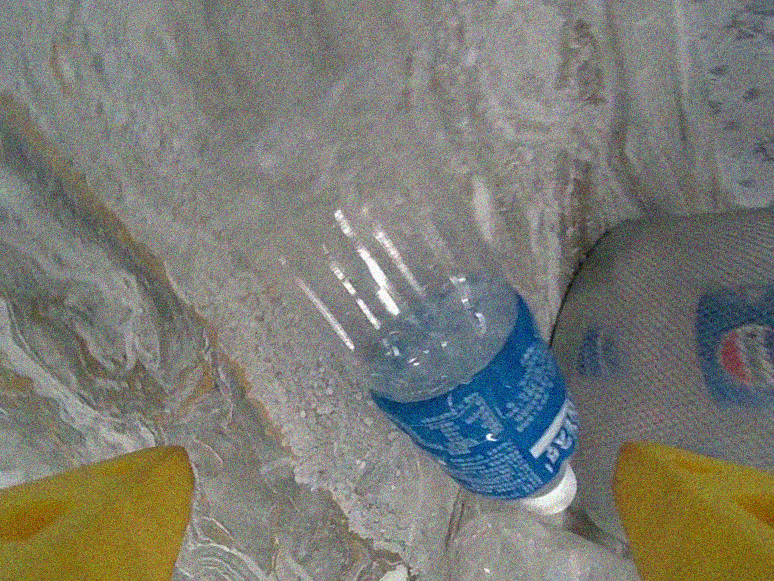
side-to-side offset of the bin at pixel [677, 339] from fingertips 5.1 in right.
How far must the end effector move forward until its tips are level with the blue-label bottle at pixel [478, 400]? 2.3 in.
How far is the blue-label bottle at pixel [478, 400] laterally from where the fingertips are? Looks like 1.0 in right.
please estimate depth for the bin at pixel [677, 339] Somewhere near 8.6 in.
